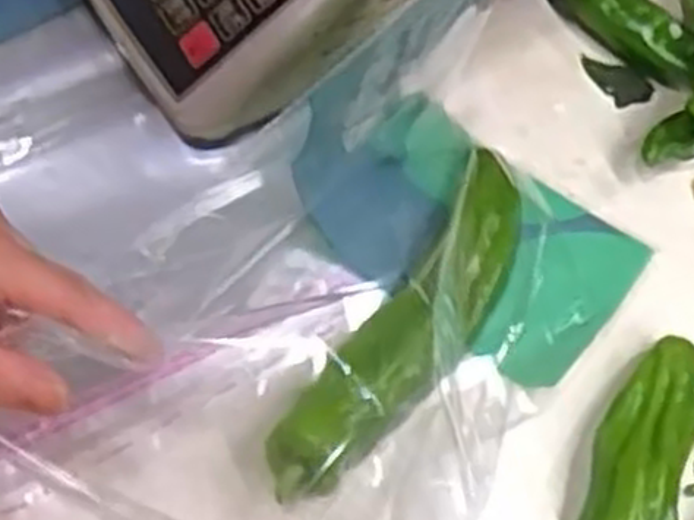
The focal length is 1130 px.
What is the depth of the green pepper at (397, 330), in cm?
51.5
